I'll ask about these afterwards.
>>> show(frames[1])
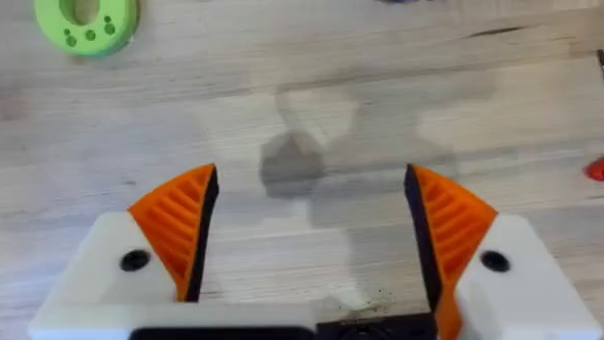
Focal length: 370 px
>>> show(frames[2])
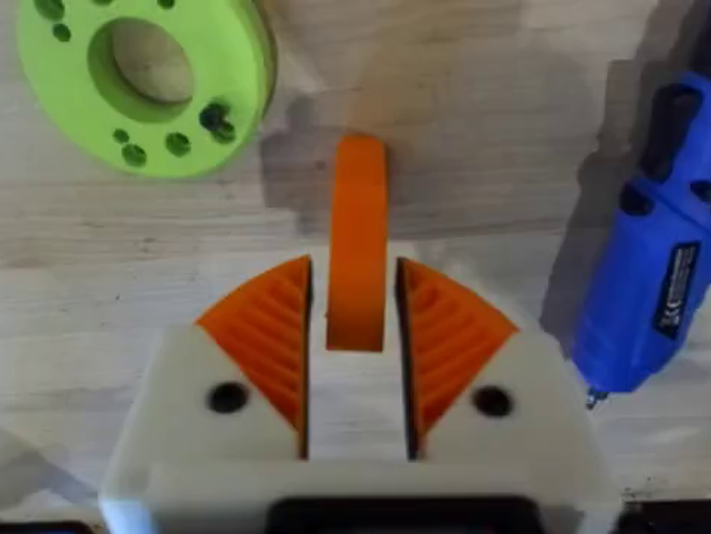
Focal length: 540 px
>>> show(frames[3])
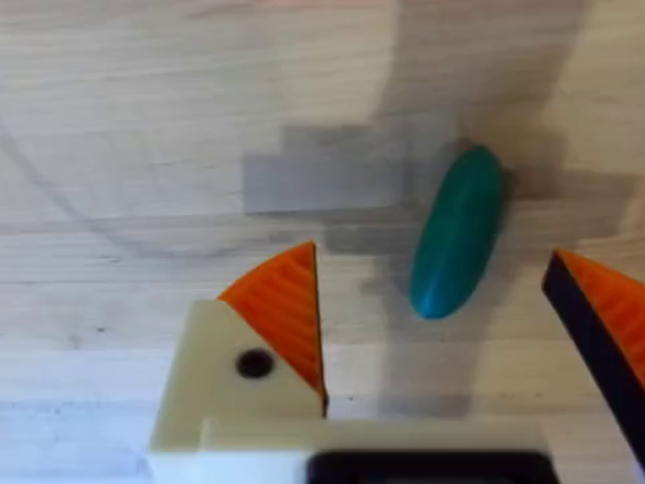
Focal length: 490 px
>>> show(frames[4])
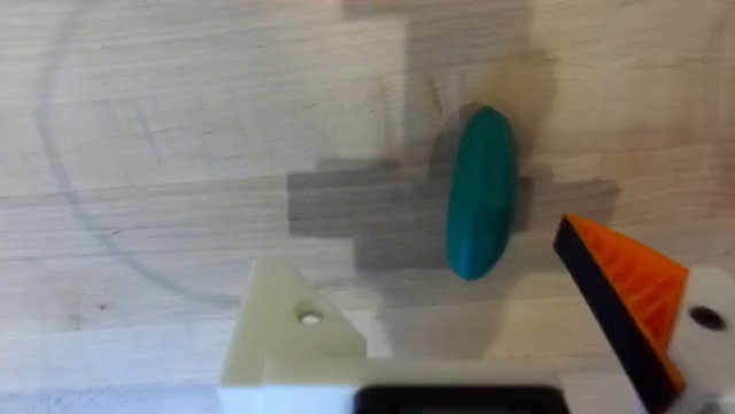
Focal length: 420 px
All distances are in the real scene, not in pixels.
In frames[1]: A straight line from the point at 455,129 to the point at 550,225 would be 5.5 inches long.
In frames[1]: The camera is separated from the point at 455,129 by 14.3 inches.
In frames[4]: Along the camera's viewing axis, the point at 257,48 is 7.9 inches out.
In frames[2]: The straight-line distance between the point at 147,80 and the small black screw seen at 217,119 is 1.6 inches.
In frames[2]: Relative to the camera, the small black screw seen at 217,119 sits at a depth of 7.8 inches.
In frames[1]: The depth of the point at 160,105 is 14.6 inches.
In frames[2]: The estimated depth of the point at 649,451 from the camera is 14.2 inches.
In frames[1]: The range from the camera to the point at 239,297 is 15.7 inches.
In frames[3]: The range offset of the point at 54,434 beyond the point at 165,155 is 4.7 inches.
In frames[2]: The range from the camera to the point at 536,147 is 9.1 inches.
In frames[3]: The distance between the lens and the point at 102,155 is 9.2 inches.
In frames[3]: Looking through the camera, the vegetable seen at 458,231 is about 8.4 inches away.
